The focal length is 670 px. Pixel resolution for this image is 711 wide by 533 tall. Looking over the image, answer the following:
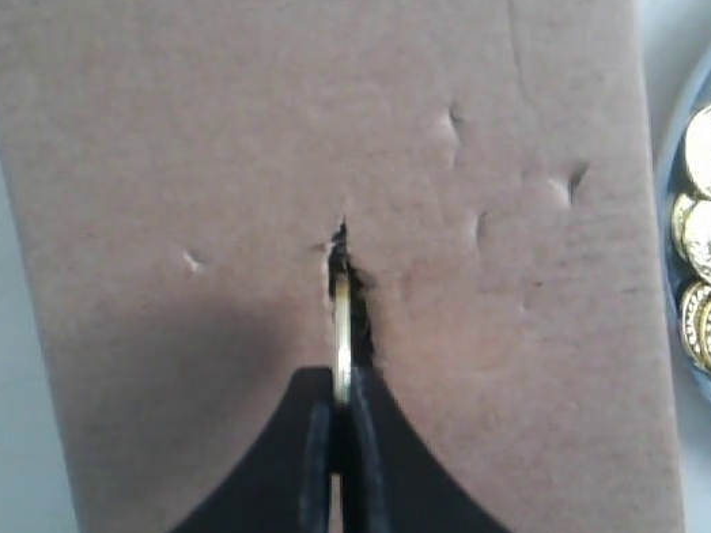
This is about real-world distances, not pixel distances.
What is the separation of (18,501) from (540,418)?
8.60 inches

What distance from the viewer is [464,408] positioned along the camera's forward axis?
14.6cm

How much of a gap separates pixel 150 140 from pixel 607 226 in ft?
0.315

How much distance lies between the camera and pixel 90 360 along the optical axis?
0.145 m

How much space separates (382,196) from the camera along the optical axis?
0.455 feet

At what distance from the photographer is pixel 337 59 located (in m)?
0.134

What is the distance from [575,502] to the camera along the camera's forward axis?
150 millimetres

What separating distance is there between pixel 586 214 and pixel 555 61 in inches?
1.24

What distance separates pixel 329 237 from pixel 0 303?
0.569ft

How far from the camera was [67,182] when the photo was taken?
0.455 feet

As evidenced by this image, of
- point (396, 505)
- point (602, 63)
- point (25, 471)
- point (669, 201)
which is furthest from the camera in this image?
point (25, 471)

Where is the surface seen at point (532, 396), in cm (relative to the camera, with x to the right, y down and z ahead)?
(3.8, 2.8, 14.6)

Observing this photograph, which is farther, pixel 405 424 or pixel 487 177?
pixel 487 177

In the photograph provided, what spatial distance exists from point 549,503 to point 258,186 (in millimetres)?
93

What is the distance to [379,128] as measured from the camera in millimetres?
136

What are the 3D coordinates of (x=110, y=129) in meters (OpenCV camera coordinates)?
(-0.051, -0.028, 0.137)

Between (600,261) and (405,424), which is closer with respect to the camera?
(405,424)

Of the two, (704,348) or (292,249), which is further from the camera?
(704,348)

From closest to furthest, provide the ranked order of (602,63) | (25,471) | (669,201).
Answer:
1. (602,63)
2. (669,201)
3. (25,471)

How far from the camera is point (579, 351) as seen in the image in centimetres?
14.4

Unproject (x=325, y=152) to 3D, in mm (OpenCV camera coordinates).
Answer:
(-6, -24, 137)

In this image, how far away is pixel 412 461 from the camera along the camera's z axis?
0.282 ft

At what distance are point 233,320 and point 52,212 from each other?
4.4cm
